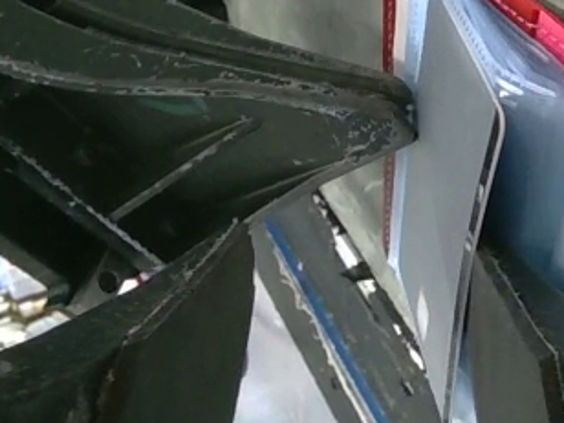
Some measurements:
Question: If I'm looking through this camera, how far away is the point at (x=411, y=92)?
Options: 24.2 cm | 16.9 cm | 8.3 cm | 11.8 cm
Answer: 16.9 cm

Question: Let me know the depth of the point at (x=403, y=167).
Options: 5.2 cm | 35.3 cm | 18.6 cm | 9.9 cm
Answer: 18.6 cm

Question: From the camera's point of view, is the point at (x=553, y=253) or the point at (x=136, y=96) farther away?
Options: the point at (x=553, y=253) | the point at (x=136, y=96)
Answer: the point at (x=136, y=96)

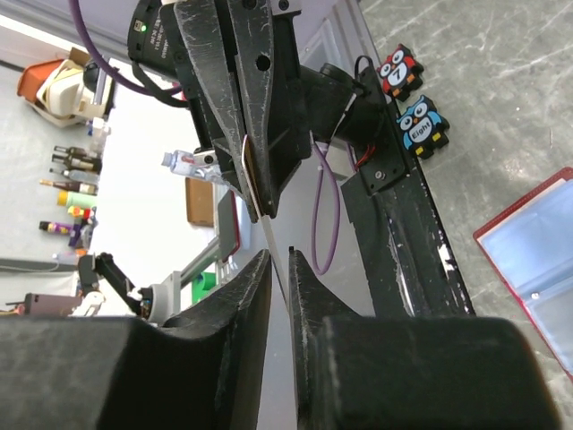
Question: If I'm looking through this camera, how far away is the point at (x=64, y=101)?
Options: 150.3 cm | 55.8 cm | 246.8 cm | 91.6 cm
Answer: 246.8 cm

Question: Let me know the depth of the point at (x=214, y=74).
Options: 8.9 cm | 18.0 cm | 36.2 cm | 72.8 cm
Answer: 18.0 cm

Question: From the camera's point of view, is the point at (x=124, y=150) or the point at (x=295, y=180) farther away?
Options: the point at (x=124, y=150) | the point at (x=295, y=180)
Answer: the point at (x=124, y=150)

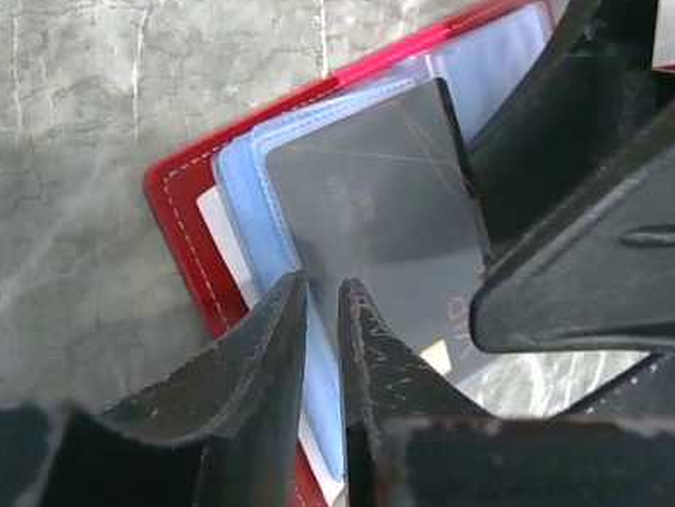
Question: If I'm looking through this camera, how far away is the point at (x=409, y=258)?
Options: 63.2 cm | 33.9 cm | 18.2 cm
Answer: 18.2 cm

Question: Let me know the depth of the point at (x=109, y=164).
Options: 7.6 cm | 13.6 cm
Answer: 13.6 cm

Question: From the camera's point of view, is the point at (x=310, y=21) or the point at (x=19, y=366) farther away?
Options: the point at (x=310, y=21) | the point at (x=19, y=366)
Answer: the point at (x=310, y=21)

